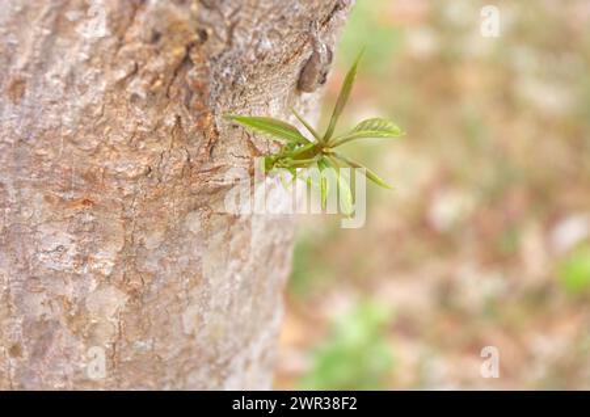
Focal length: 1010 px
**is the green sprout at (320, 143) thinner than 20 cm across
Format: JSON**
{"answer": true}

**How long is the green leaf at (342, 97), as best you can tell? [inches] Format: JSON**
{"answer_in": 2.2}

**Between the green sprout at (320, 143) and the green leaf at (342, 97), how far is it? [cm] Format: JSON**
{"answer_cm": 3.2}

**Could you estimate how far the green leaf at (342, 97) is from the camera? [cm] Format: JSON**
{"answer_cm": 57.9}

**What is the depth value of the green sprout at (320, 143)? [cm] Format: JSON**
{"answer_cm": 56.6}

